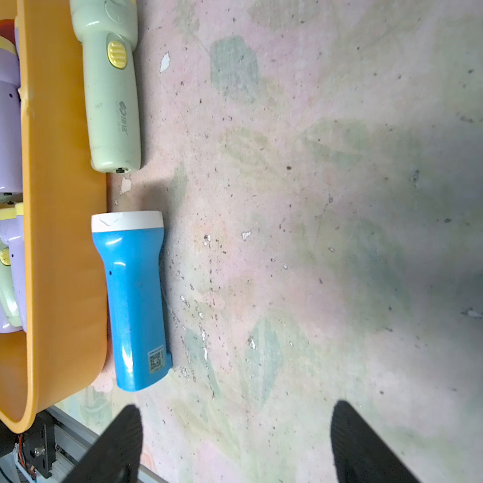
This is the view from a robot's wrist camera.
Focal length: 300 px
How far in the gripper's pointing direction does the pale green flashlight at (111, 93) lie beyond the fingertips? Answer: about 170 millimeters
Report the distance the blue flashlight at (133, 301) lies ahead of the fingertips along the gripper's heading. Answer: about 99 millimeters
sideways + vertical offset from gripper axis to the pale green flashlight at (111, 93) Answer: left: 85 millimeters, up: 85 millimeters
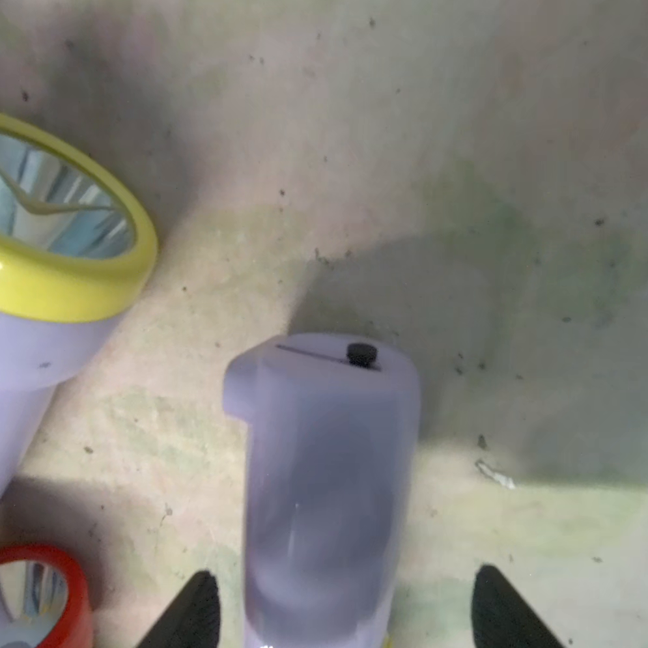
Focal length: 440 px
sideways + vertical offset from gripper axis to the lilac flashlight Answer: left: 2 millimeters, up: 28 millimeters
